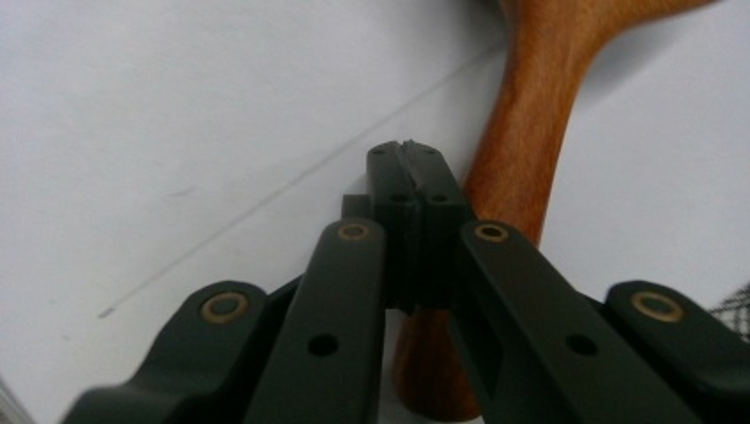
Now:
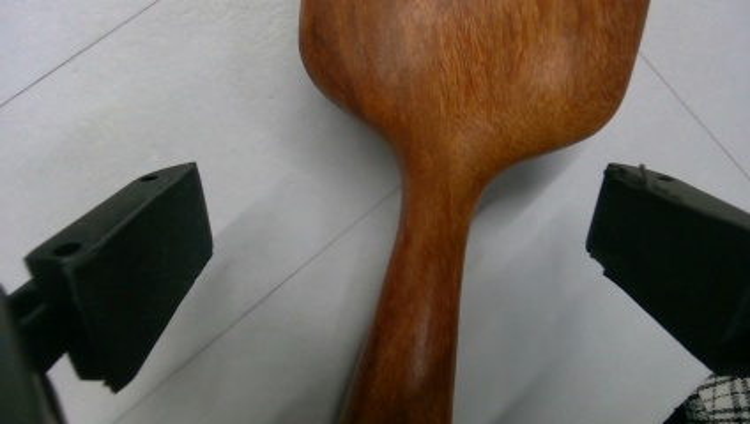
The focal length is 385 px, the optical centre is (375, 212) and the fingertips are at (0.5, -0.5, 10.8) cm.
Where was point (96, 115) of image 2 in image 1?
out of view
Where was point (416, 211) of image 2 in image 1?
[528, 67]
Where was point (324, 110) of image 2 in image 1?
out of view
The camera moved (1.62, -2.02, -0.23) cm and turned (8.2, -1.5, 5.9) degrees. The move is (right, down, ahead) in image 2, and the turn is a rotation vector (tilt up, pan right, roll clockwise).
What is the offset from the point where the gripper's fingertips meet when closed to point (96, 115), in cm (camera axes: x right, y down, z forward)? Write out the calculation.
Same point in image 1: out of view, so can't triangulate
Depth by eye: about 11.4 cm
Right of the camera = (x - centre x) * depth / focal length = (96 - 375) * 11.4 / 385 = -8.3 cm
Down from the camera = (y - centre y) * depth / focal length = (115 - 212) * 11.4 / 385 = -2.9 cm
Offset = (right, down, depth) - fingertips = (-8.3, -2.9, 11.4) - (0.5, -0.5, 10.8) = (-8.8, -2.4, 0.6) cm
Between the fingers? no
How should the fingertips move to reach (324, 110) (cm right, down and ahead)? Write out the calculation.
Same point in image 1: out of view, so can't triangulate
Depth by eye: about 11.9 cm
Right of the camera = (x - centre x) * depth / focal length = (324 - 375) * 11.9 / 385 = -1.6 cm
Down from the camera = (y - centre y) * depth / focal length = (110 - 212) * 11.9 / 385 = -3.2 cm
Offset = (right, down, depth) - fingertips = (-1.6, -3.2, 11.9) - (0.5, -0.5, 10.8) = (-2.1, -2.7, 1.1) cm
Between the fingers? no
